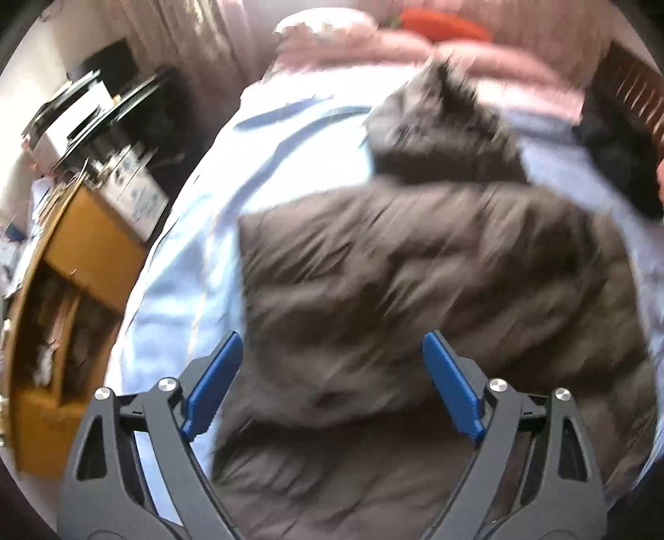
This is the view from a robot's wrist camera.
The range from the camera to point [213, 71] is 106cm.
From the lens, point [192, 212] is about 44cm away.
The z-distance from the camera to point [161, 106] is 111cm.
The distance from point [213, 71] to point [208, 325] is 157cm.
